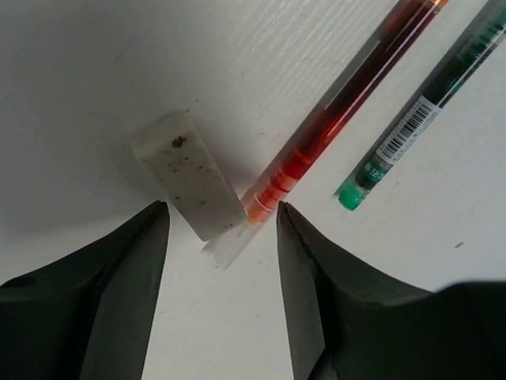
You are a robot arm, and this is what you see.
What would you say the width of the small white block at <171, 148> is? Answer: Approximately 19 millimeters.
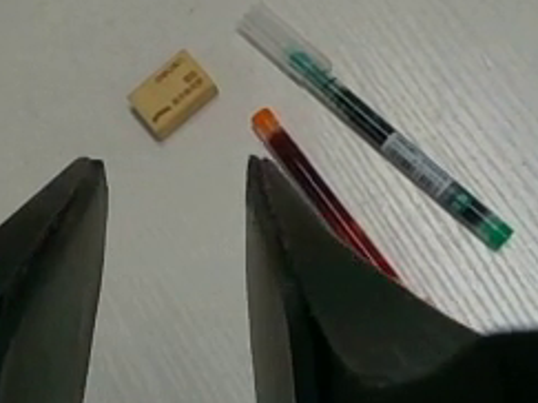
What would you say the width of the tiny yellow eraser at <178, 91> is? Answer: Approximately 33 millimeters.
